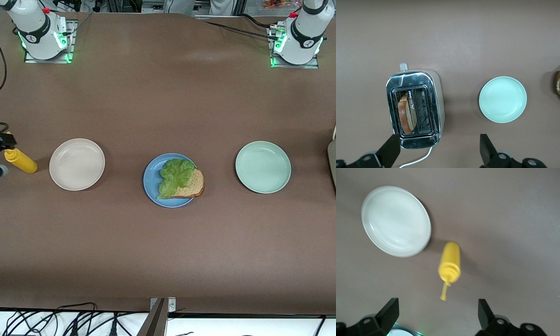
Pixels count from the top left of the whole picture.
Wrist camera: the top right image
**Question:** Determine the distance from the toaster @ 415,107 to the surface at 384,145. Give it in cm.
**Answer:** 30.5

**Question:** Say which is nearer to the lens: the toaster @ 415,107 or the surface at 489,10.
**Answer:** toaster @ 415,107

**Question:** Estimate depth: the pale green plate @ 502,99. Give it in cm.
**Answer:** 58.0

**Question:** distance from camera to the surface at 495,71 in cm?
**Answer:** 57.4

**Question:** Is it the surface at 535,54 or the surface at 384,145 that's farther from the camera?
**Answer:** surface at 535,54

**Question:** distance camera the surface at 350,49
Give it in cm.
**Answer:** 58.4

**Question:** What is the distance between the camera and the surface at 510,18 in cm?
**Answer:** 54.5

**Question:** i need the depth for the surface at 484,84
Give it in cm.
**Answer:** 58.1

